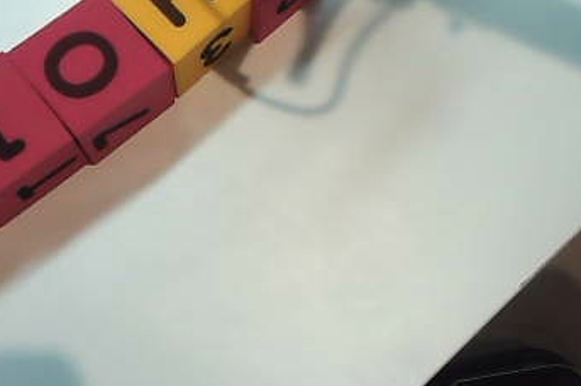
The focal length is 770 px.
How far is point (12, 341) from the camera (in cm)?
35.0
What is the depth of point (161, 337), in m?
0.356
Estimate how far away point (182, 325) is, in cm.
35.8
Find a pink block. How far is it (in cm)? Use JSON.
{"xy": [92, 65], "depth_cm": 31.8}
